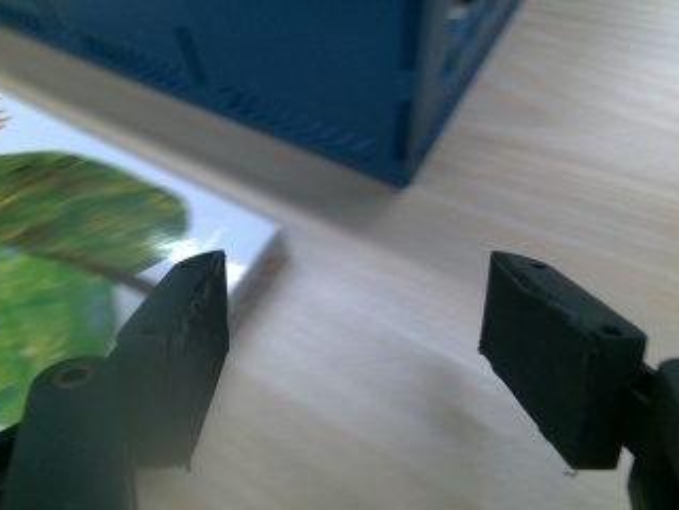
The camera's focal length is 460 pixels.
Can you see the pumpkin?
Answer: no
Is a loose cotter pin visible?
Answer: no
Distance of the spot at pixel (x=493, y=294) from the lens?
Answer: 97 millimetres
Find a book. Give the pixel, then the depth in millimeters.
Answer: (x=3, y=264), 147 millimetres
